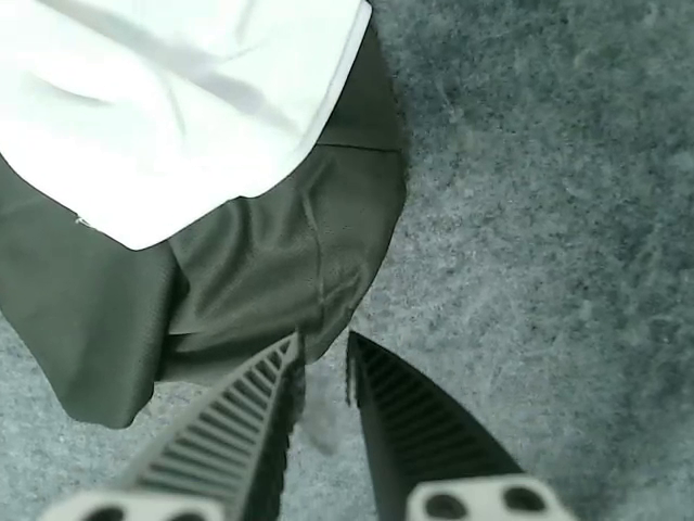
[request] What's the depth to pixel 81,294?
[reply] 19.1 cm
[request] Taking depth into account, what's the distance between pixel 81,294 and pixel 99,375?
[reply] 3.2 cm
[request] Using depth, how far is pixel 545,75 from pixel 621,22?
[reply] 3.1 cm
